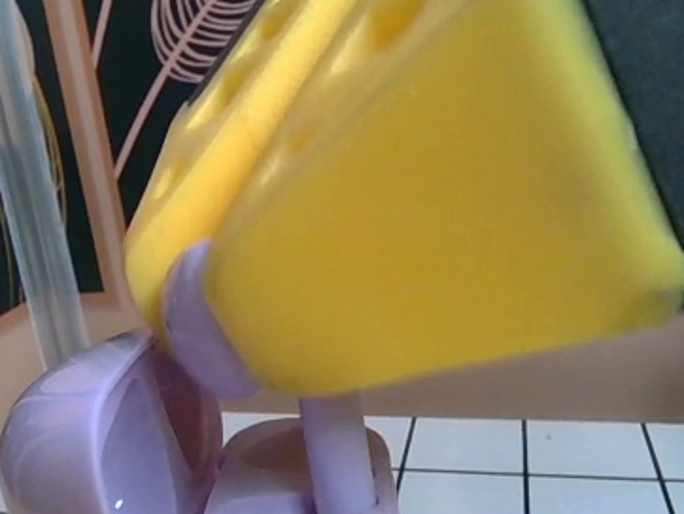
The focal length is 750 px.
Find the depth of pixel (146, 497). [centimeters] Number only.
6.7
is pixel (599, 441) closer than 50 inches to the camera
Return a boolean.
true
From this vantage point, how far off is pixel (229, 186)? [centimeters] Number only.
8.1
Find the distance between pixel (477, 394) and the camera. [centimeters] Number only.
77.1
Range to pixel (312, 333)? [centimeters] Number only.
6.3
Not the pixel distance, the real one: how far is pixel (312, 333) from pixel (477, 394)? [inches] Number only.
28.9
